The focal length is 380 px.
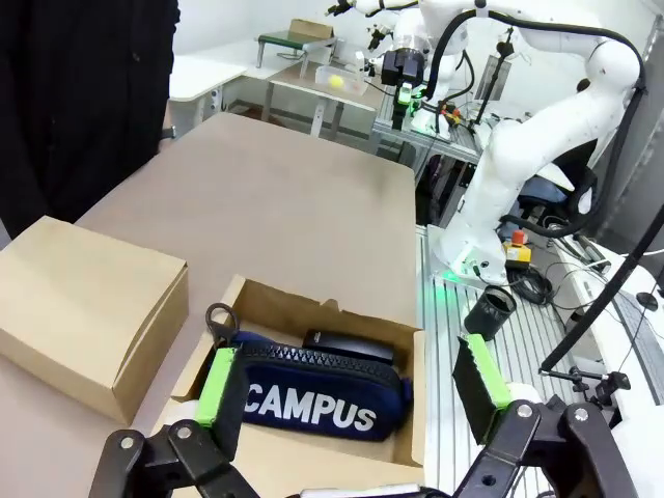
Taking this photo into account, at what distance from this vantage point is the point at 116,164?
614 mm

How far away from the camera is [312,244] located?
0.686m

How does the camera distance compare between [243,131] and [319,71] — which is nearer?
[243,131]

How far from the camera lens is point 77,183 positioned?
1.754ft

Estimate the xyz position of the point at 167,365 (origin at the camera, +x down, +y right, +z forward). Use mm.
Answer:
(134, -198, 411)

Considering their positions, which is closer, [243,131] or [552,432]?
[552,432]

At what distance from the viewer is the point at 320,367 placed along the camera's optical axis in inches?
14.97

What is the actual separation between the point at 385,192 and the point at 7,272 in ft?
2.731

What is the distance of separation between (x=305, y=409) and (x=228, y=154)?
640mm

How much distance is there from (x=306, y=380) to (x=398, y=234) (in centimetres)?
49.7

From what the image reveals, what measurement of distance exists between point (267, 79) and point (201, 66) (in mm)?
435

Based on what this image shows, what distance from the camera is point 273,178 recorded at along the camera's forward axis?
0.817 m

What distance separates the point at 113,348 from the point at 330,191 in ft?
2.068

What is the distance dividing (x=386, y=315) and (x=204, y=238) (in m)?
0.326

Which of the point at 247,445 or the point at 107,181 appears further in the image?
the point at 107,181

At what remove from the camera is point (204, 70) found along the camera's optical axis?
1.335 meters

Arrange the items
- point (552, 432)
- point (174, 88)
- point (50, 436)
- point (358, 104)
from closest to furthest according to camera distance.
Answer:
1. point (552, 432)
2. point (50, 436)
3. point (174, 88)
4. point (358, 104)

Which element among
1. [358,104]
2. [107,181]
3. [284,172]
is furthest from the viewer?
[358,104]

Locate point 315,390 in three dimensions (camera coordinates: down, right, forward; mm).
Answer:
(147, -17, 390)

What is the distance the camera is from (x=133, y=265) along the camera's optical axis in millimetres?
383

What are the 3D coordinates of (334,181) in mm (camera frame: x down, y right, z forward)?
(-179, 6, 902)

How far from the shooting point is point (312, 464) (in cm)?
30.0

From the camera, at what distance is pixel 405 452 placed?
0.362m
